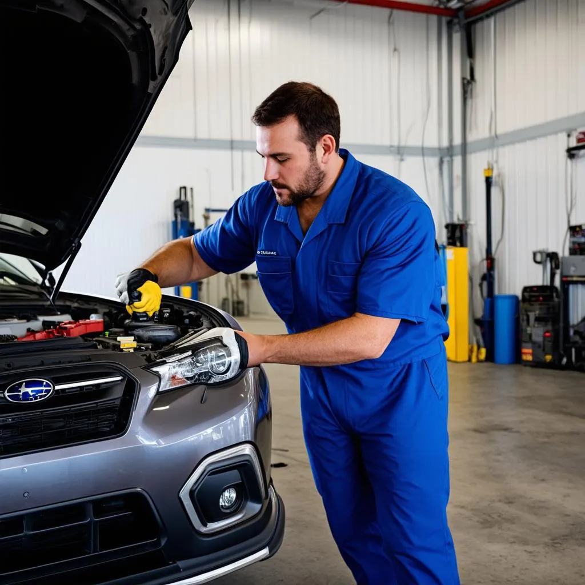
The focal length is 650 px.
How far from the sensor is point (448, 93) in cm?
856

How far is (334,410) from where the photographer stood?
6.18 ft

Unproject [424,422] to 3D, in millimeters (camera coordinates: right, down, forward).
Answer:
(363, 356, 1781)

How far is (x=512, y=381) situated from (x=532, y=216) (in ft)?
7.61

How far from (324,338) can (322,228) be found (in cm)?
35

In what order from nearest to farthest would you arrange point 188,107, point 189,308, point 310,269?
point 310,269 → point 189,308 → point 188,107

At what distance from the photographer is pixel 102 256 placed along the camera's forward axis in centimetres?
748

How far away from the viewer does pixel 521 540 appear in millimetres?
2529

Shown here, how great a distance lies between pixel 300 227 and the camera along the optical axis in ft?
6.37

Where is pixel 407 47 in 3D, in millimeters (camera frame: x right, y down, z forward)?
(1500, -3206, 8508)

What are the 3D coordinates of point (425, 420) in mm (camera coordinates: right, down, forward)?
(365, 352, 1783)

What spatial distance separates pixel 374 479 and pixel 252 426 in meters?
0.41

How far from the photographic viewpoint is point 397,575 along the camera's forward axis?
180cm

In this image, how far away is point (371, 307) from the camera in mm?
1729

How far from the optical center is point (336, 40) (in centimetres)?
820

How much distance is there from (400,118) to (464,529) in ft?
22.2

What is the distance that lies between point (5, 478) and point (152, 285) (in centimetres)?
84

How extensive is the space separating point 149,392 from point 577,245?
6.12 meters

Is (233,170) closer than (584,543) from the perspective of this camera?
No

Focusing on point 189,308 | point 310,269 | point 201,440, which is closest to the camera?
point 201,440

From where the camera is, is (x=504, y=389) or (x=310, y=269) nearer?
(x=310, y=269)

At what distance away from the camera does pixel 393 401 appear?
180cm

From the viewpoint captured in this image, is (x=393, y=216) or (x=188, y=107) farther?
(x=188, y=107)
